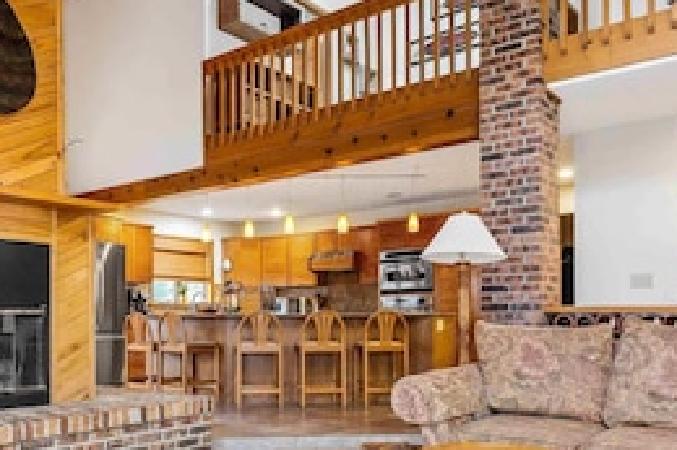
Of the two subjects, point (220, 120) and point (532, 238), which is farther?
point (220, 120)

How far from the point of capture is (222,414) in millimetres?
5465

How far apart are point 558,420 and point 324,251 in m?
6.20

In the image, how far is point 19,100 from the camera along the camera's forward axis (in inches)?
157

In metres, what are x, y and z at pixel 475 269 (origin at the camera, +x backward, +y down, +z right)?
(-4.44, 0.32, 0.84)

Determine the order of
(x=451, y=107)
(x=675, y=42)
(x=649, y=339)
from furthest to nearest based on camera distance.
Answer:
(x=451, y=107)
(x=675, y=42)
(x=649, y=339)

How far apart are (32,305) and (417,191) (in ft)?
17.2

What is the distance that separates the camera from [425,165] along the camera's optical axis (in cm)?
695

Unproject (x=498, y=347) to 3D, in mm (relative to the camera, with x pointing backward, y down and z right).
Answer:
(-3777, 701, 857)

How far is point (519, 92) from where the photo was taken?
189 inches

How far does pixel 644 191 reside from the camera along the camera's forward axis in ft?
19.4

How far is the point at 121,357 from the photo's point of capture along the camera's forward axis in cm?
574

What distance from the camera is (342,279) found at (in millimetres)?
9406

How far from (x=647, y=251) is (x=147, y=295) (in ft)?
19.1

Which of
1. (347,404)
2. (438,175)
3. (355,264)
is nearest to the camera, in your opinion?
(347,404)

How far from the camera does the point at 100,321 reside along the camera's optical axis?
18.3ft

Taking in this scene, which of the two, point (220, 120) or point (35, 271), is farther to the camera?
point (220, 120)

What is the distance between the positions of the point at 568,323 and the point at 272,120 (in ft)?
10.1

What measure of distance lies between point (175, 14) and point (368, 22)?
2085mm

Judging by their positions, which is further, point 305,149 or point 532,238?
point 305,149

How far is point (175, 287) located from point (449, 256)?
616 centimetres

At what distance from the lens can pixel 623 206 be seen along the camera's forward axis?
19.5 feet

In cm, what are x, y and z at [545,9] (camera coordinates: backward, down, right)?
(-484, -137, 131)
